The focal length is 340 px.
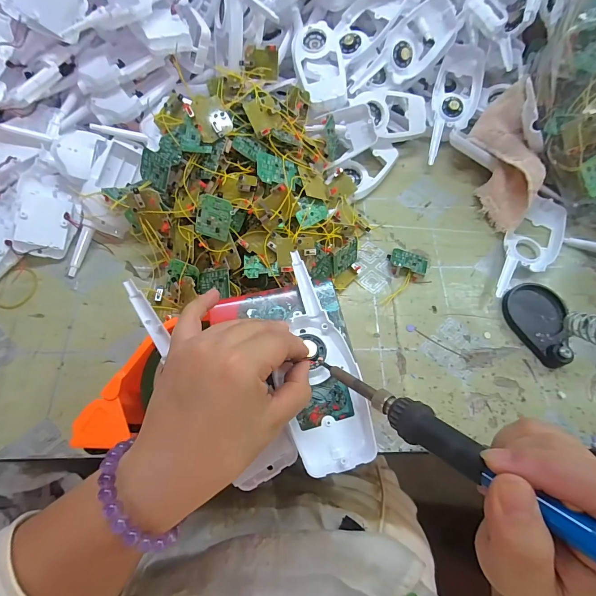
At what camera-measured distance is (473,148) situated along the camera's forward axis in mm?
431

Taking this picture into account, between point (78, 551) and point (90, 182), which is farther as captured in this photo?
point (90, 182)

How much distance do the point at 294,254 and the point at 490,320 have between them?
0.24 metres

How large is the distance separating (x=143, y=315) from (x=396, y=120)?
1.318ft

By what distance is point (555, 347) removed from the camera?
1.149ft

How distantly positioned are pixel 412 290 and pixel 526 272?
0.459 feet

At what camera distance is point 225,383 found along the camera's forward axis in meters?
0.18

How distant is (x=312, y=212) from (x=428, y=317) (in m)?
0.17

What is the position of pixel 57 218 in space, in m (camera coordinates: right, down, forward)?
(-0.268, -0.089, 0.384)

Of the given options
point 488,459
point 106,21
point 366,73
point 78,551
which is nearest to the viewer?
point 488,459

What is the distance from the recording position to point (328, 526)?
1.104 feet

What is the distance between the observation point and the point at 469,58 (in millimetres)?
472

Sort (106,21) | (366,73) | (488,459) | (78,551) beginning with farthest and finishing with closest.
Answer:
(366,73), (106,21), (78,551), (488,459)

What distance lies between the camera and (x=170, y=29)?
15.18 inches

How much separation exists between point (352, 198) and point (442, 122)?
0.554 feet

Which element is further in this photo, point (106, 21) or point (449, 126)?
point (449, 126)

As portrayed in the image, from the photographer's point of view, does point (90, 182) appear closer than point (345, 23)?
Yes

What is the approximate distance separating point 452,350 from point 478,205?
19.8 cm

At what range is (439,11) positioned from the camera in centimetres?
43.6

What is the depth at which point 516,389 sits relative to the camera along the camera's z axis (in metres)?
0.35

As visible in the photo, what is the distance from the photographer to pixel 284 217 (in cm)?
34.9

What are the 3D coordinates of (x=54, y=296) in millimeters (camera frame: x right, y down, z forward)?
(-268, -2, 376)

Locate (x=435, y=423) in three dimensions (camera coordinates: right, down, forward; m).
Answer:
(0.072, 0.066, 0.178)
